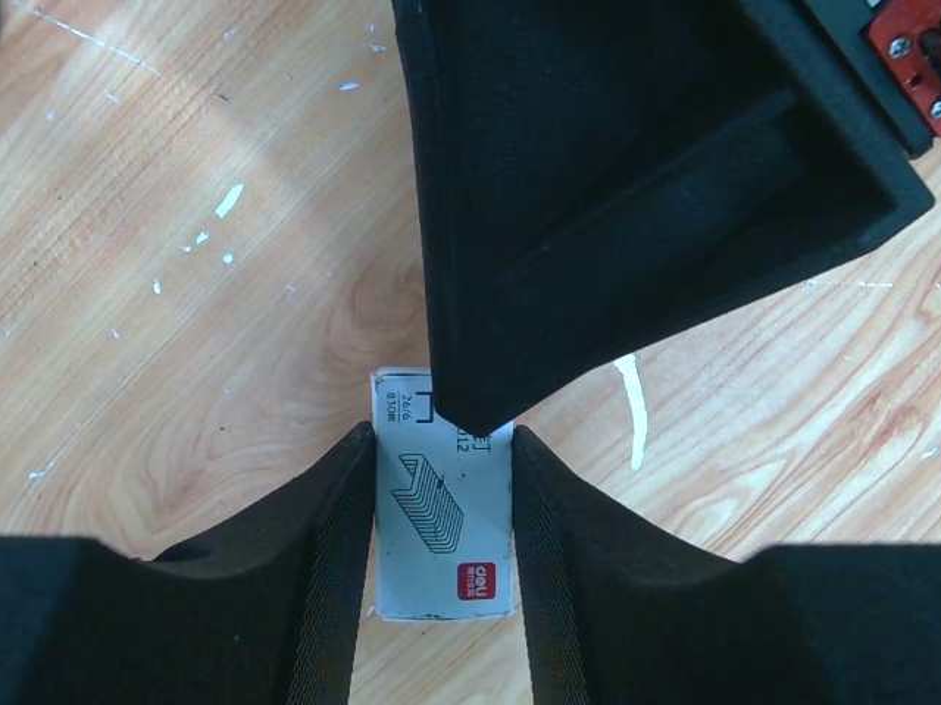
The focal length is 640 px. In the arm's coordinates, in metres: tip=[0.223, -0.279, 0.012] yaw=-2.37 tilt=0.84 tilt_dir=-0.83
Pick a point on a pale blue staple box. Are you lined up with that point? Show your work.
Pale blue staple box: pixel (443, 514)
Spot straight below the gripper: (442, 437)
Offset right in the image ≈ 0.000 m
Offset up in the image ≈ -0.016 m
Image right, in the arm's axes = (cos(yaw), sin(yaw)) = (cos(-2.37), sin(-2.37)) = (-0.717, -0.697)
Image up, in the arm's axes = (-sin(yaw), cos(yaw)) = (0.697, -0.717)
Move = offset right * image right + offset up * image up = 0.000 * (-0.717, -0.697) + (-0.016) * (0.697, -0.717) = (-0.011, 0.011) m
Goal = tip + move = (0.223, -0.279) + (-0.011, 0.011) = (0.212, -0.268) m
Distance to move = sqrt((-0.011)^2 + 0.011^2) = 0.016 m
Lined up (within 0.02 m)? 0.016 < 0.02, so yes
